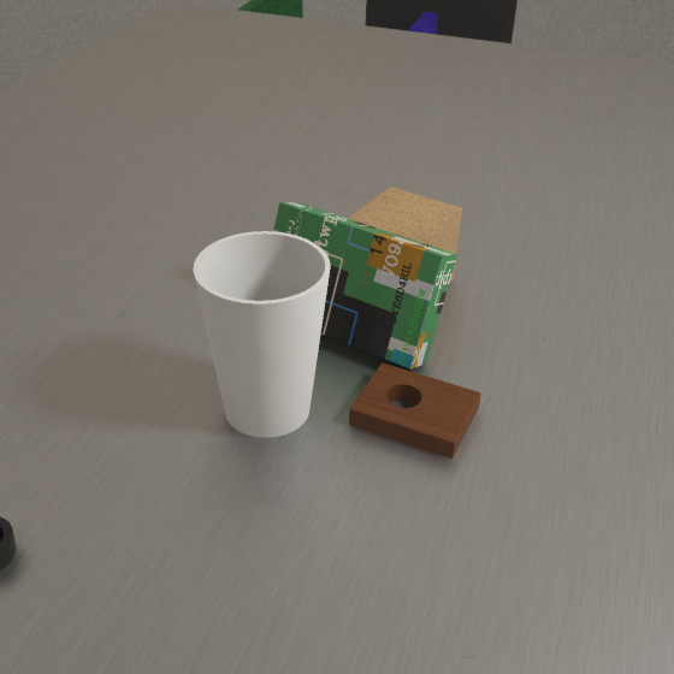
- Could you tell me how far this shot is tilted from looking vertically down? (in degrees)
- 53°
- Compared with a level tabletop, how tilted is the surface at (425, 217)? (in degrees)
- 0°
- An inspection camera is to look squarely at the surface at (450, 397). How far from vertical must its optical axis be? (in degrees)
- 0°
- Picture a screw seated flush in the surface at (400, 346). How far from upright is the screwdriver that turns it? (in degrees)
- 66°
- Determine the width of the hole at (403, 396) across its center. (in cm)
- 2.3 cm
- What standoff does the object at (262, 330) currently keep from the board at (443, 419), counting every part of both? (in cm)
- 2.6 cm
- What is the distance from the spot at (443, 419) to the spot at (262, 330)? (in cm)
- 13.3 cm
